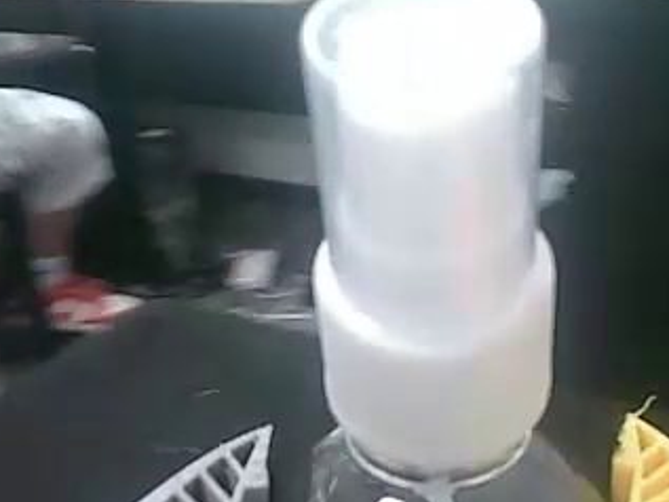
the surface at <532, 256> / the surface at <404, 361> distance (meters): 0.018
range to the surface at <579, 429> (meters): 0.458
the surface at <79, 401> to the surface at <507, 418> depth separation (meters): 0.432
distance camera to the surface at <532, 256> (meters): 0.099
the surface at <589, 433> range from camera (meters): 0.452
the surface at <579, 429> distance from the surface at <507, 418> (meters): 0.375
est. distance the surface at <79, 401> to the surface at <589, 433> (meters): 0.275
